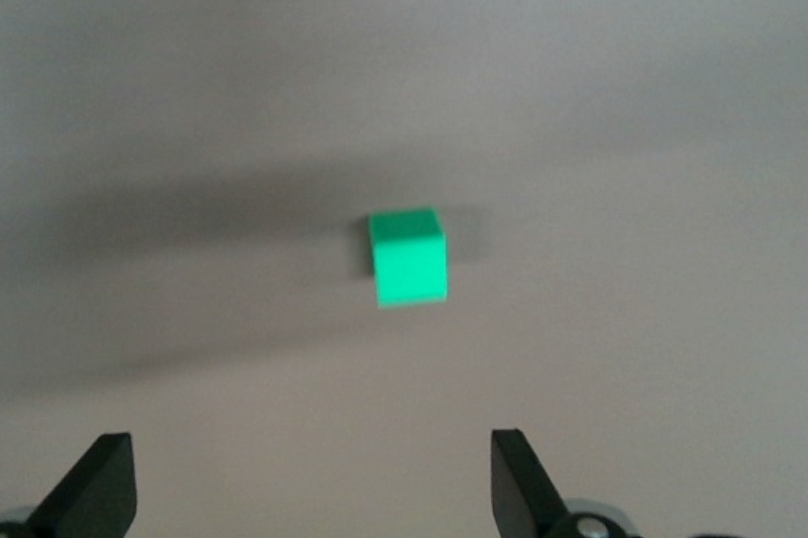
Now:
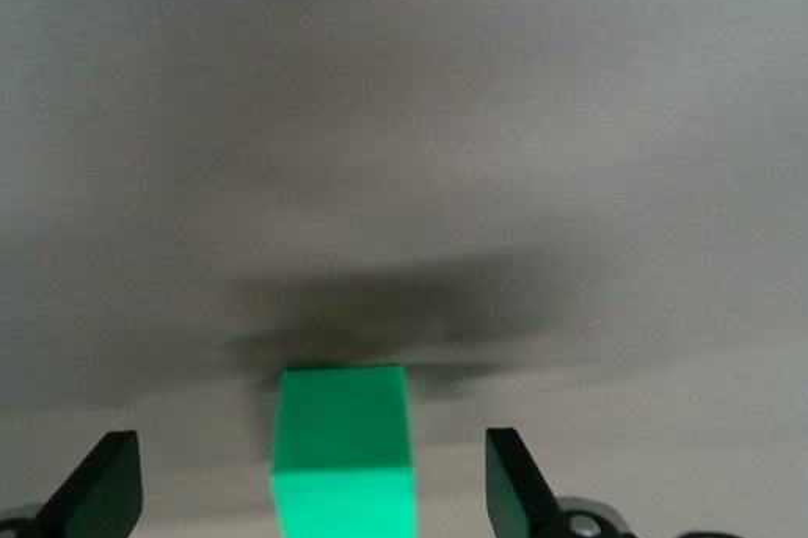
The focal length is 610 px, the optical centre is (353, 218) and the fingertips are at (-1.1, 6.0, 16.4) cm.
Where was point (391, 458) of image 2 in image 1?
[432, 231]
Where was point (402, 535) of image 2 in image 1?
[439, 284]
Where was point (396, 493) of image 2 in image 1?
[435, 253]
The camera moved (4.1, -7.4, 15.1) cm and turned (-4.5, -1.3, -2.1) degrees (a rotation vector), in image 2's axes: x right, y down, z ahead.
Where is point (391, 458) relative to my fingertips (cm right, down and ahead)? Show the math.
In image 1: (432, 231)
Lens distortion: small
Corrected for the turn = (432, 231) rotated by (4.5, 1.3, 2.1) degrees = (447, 186)
Shift in y = 186 - 458 = -272 px
Pixels from centre = 186 - 218 = -32 px
Depth = (focal length * move down - pixels from centre * move ahead) / shift = (610 * (-7.4) - (-32) * 15.1) / (-272) = (-4514 - (-483.2)) / (-272) = -4030.8 / (-272) = 14.8 cm
Right of the camera = (x - centre x) * depth / focal length = (391 - 353) * 14.8 / 610 = 0.9 cm
Down from the camera = (y - centre y) * depth / focal length = (458 - 218) * 14.8 / 610 = 5.8 cm
From the fingertips = (right, down, depth) - fingertips = (0.9, 5.8, 14.8) - (-1.1, 6.0, 16.4) = (2.0, -0.2, -1.6) cm
Is that point where the fingertips would close? yes
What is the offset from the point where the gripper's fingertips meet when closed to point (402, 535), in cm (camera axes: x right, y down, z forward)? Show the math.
In image 1: (439, 284)
Lens distortion: small
Corrected for the turn = (439, 284) rotated by (4.5, 1.3, 2.1) degrees = (451, 239)
Shift in y = 239 - 535 = -296 px
Pixels from centre = 239 - 218 = 21 px
Depth = (focal length * move down - pixels from centre * move ahead) / shift = (610 * (-7.4) - 21 * 15.1) / (-296) = (-4514 - 317.1) / (-296) = -4831.1 / (-296) = 16.3 cm
Right of the camera = (x - centre x) * depth / focal length = (402 - 353) * 16.3 / 610 = 1.3 cm
Down from the camera = (y - centre y) * depth / focal length = (535 - 218) * 16.3 / 610 = 8.5 cm
From the fingertips = (right, down, depth) - fingertips = (1.3, 8.5, 16.3) - (-1.1, 6.0, 16.4) = (2.4, 2.5, -0.1) cm
Is that point where the fingertips would close? no
